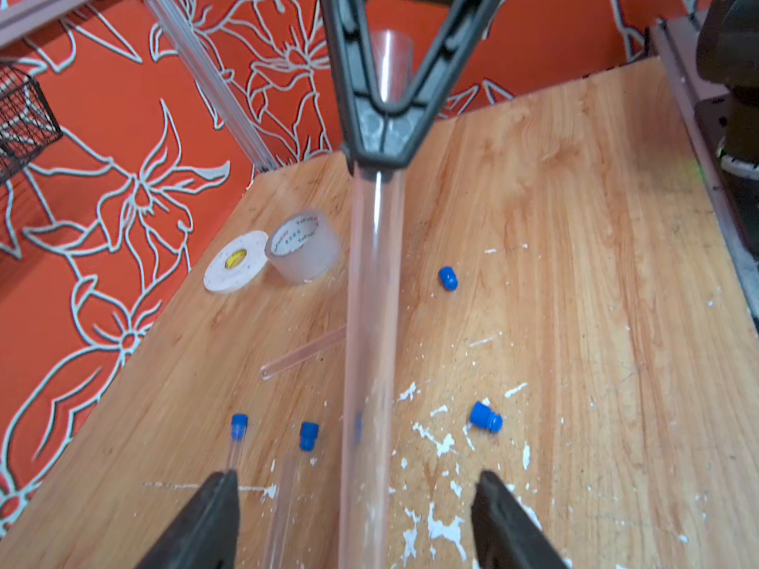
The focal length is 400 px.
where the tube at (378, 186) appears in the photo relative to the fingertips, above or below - above
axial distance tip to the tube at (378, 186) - 3 centimetres
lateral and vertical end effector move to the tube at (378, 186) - 1 centimetre to the right, 6 centimetres up
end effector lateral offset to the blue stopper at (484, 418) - 9 centimetres to the right
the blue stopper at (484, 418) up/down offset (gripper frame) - 13 centimetres down
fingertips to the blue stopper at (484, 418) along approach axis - 15 centimetres
